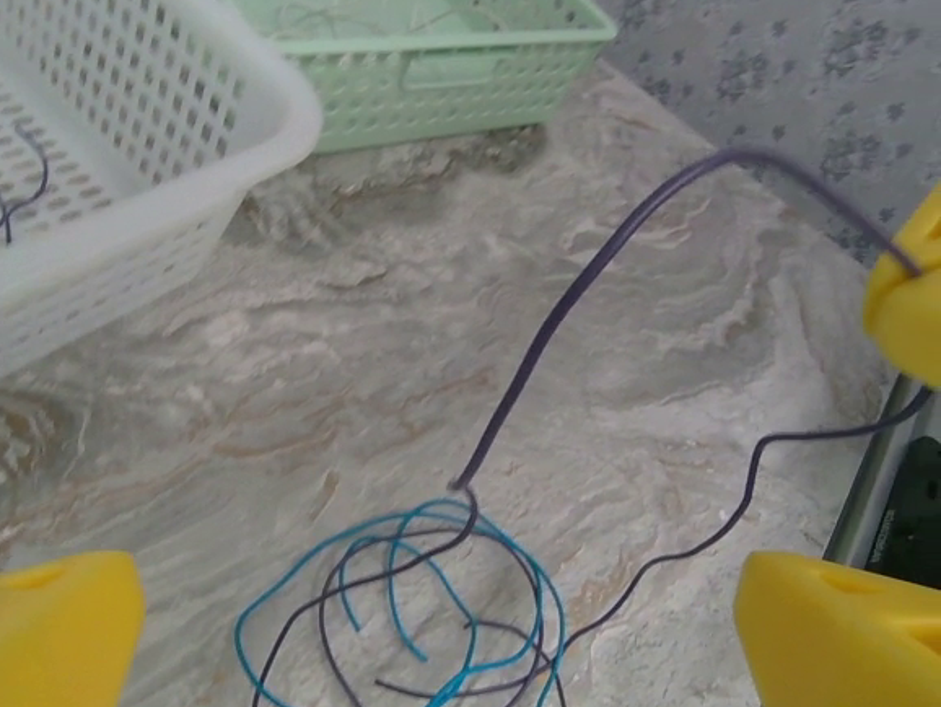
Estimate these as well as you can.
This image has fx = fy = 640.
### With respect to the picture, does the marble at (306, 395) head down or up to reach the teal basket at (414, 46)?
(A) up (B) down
A

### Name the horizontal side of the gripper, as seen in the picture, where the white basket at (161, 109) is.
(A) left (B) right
A

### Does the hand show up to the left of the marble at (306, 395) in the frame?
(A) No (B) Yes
A

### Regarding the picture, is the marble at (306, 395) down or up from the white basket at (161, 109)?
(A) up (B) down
B

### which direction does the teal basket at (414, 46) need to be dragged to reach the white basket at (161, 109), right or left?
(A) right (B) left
B

